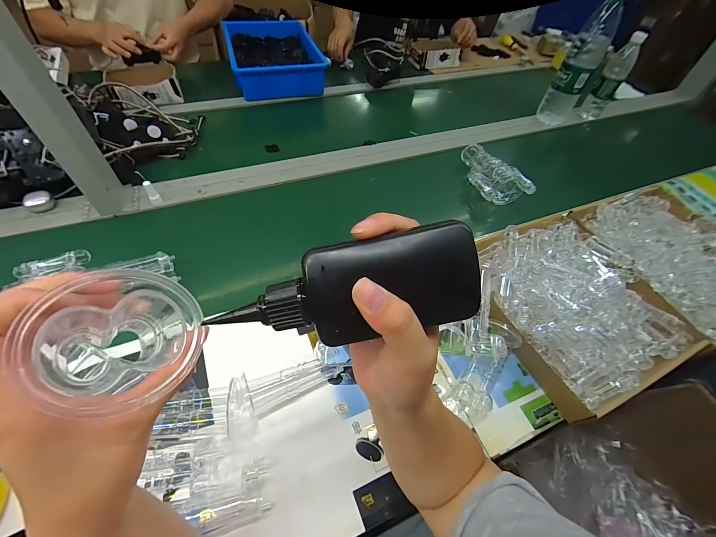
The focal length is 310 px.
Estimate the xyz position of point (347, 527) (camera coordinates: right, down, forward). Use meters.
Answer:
(-0.012, 0.296, 0.355)

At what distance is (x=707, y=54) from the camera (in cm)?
117.6

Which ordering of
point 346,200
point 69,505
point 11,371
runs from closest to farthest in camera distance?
point 11,371 < point 69,505 < point 346,200

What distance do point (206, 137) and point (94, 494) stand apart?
95.1 centimetres

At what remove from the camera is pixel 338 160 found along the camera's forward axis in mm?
770

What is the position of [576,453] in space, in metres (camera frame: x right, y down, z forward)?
(0.444, 0.376, 0.633)

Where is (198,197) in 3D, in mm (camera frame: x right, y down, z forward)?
(-347, -153, 674)

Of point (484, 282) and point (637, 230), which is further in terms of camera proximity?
point (637, 230)

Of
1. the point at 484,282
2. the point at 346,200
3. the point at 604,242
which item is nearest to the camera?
the point at 484,282

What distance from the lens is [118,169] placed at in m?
0.663

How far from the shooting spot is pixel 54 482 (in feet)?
0.463

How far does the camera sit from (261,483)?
37.2 centimetres

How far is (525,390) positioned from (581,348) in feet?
0.327

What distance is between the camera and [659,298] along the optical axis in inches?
21.15

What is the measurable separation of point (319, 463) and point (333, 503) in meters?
0.045

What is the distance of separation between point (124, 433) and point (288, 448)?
289 mm

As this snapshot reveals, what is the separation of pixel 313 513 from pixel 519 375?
1.142 ft

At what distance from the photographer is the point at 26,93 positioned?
43.8 centimetres

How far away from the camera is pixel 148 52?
0.918 m

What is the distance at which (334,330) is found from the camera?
0.541 feet

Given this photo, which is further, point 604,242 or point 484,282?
point 604,242

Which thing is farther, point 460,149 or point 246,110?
point 246,110

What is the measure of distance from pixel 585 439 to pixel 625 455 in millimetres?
85
